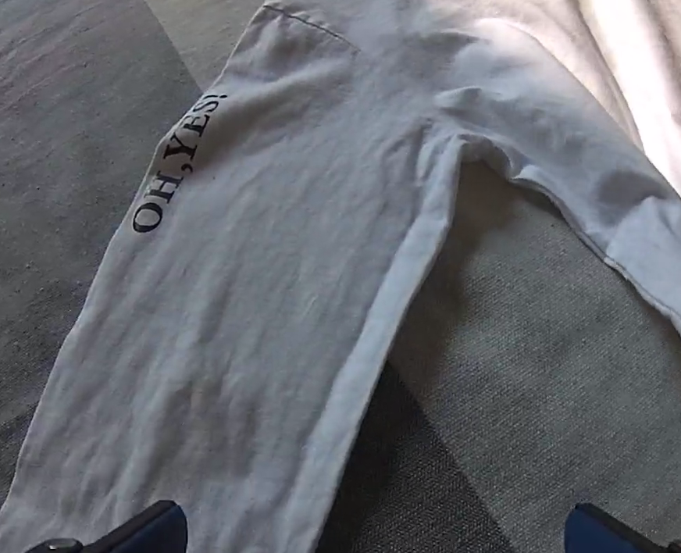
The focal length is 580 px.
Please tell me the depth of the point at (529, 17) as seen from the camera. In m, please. 0.330 meters.
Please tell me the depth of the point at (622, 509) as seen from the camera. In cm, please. 19.1 centimeters.
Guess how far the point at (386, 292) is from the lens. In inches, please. 9.3 inches.
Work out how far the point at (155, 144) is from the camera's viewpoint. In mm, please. 292 millimeters.
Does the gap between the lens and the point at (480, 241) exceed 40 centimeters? No.
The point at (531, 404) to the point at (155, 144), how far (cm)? 22.3 centimeters.
